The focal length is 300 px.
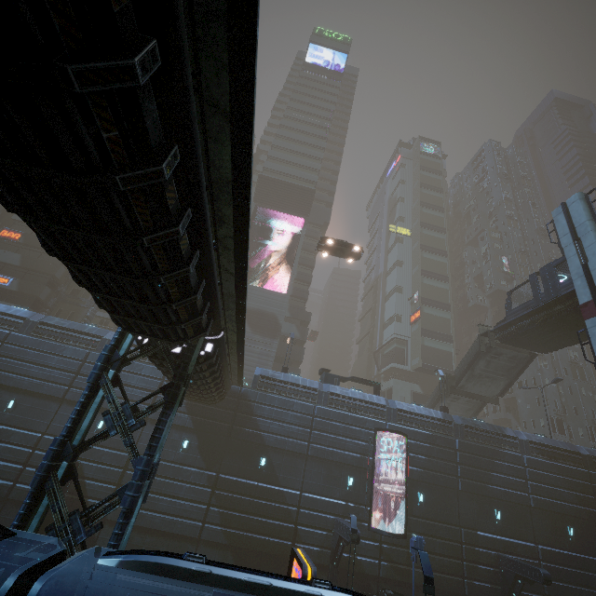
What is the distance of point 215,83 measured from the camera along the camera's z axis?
4.59m

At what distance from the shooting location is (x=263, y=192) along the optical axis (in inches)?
1854

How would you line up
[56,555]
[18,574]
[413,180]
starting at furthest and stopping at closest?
[413,180]
[56,555]
[18,574]

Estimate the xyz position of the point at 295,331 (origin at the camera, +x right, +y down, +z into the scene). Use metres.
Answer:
(-0.33, 4.64, 41.81)

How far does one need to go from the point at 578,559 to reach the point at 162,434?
31.6 m

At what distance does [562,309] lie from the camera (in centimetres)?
2100

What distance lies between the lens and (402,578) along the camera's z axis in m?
19.7

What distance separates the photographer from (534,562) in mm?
21375

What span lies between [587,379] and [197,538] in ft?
192

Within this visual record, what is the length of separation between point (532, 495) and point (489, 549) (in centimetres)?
570

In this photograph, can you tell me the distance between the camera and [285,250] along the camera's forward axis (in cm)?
6419

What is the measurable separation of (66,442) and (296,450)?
53.7ft

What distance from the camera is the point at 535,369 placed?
1804 inches

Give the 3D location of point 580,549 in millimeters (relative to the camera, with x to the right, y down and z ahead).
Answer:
(21310, 18993, 22469)

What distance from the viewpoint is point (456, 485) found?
22.9 metres

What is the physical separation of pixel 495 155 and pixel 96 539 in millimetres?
92795

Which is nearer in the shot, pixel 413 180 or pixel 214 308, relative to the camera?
pixel 214 308

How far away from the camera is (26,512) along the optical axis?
819 cm

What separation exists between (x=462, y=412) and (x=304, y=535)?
22376 millimetres

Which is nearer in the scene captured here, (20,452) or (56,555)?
(56,555)

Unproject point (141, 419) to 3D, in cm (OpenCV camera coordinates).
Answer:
(-564, 437, 1071)

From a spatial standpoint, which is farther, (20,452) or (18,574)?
(20,452)

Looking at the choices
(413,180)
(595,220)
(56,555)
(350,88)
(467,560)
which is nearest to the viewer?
(56,555)
